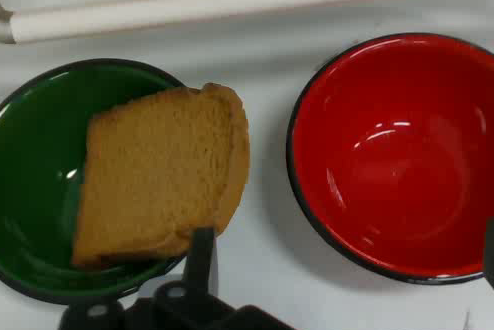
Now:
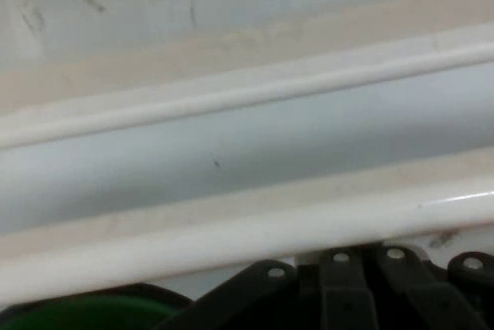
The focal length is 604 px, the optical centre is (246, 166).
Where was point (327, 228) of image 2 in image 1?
[241, 2]
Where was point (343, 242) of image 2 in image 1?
[249, 10]
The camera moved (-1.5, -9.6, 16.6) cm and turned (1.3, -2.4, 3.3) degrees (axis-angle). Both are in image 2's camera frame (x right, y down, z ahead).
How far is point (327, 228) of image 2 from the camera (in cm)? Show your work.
Match in image 1: (241, 2)
Lens distortion: small
Corrected for the turn = (241, 2) rotated by (-1.3, 2.4, -3.3) degrees = (257, 16)
Parallax in y = 16 - 228 = -212 px
Pixels from centre = 16 - 166 = -150 px
Depth = (focal length * move down - pixels from centre * move ahead) / parallax = (604 * (-9.6) - (-150) * 16.6) / (-212) = (-5798.4 - (-2490)) / (-212) = -3308.4 / (-212) = 15.6 cm
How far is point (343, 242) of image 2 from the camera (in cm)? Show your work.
Match in image 1: (249, 10)
Lens distortion: small
Corrected for the turn = (249, 10) rotated by (-1.3, 2.4, -3.3) degrees = (266, 24)
Parallax in y = 24 - 242 = -218 px
Pixels from centre = 24 - 166 = -142 px
Depth = (focal length * move down - pixels from centre * move ahead) / parallax = (604 * (-9.6) - (-142) * 16.6) / (-218) = (-5798.4 - (-2357.2)) / (-218) = -3441.2 / (-218) = 15.8 cm
